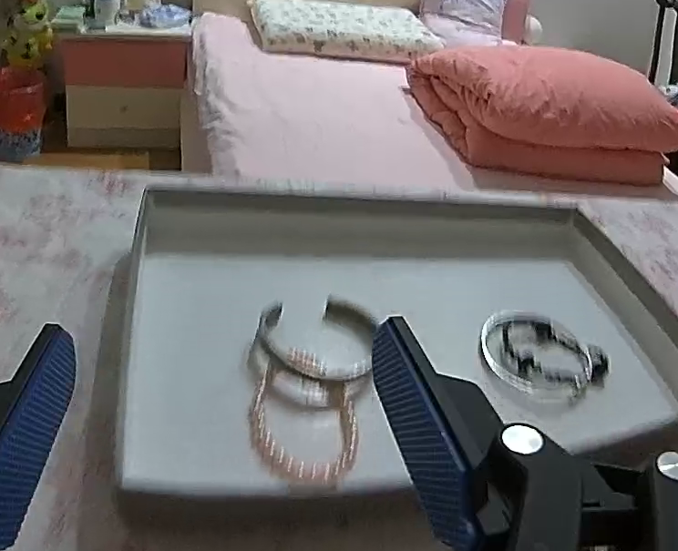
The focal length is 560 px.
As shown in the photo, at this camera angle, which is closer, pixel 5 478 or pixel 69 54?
pixel 5 478

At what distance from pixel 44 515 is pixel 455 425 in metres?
0.174

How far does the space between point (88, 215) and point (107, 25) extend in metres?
1.682

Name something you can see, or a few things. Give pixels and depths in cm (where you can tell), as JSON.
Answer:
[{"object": "pink folded quilt", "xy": [544, 105], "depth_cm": 121.6}, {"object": "bed", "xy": [317, 115], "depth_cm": 135.9}, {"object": "pink pearl bracelet", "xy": [304, 433]}, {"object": "silver cuff bangle", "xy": [307, 339]}, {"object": "thin silver ring bangle", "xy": [531, 356]}]

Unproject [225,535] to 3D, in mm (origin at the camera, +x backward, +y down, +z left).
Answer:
(-200, 102, 39)

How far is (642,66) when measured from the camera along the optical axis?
2.752 m

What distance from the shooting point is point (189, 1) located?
77.16 inches

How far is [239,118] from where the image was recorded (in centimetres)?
126.4

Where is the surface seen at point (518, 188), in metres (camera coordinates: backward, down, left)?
(-1.246, -0.185, -0.418)

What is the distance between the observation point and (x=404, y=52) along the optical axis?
181.1 centimetres

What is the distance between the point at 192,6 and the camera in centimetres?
191.4

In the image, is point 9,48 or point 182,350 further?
point 9,48

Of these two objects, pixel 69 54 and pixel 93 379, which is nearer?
pixel 93 379

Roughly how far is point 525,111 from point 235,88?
0.747 meters

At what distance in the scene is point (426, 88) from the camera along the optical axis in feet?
5.051

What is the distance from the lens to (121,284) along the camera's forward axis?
0.985 ft

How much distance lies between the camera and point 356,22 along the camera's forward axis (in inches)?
72.73

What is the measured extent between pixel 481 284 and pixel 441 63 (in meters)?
1.219
